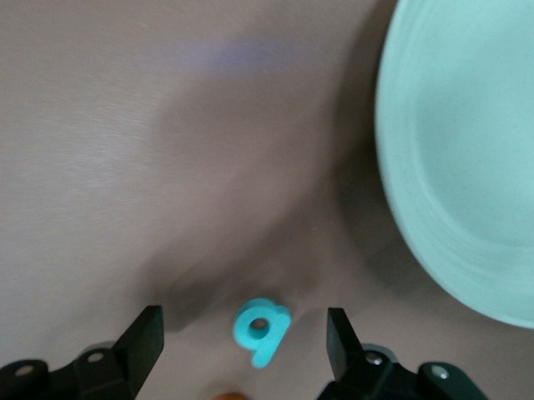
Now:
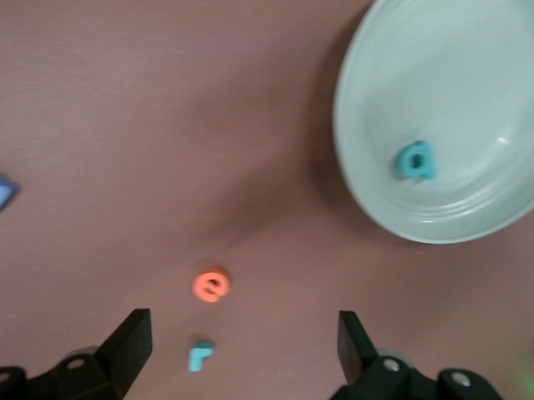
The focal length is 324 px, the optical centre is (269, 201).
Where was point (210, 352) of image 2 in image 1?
out of view
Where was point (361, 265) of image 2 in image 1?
[452, 360]
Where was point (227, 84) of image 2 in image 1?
[207, 135]
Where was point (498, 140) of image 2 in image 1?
out of view
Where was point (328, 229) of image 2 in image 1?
[392, 317]
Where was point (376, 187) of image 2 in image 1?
[462, 250]
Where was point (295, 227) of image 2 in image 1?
hidden
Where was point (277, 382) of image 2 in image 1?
out of view
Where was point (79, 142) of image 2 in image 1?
[14, 250]
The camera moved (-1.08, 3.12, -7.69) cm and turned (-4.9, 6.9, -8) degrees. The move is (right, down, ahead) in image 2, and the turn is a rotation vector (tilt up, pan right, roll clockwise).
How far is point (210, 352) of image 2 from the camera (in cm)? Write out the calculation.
Same point in image 1: out of view, so can't triangulate
Depth ≈ 27.4 cm
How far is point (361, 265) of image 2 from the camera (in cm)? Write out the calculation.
Same point in image 1: (452, 360)
Lens distortion: small
Corrected for the turn = (452, 360) rotated by (4.9, -6.9, 8) degrees = (379, 339)
Disparity in y = 339 - 265 = 74 px
Pixels from centre = 339 - 201 = 138 px
Depth = (focal length * move down - pixels from centre * move ahead) / disparity = (324 * 3.12 - 138 * (-7.69)) / 74 = (1010.88 - (-1061.22)) / 74 = 2072.1 / 74 = 28.0 cm
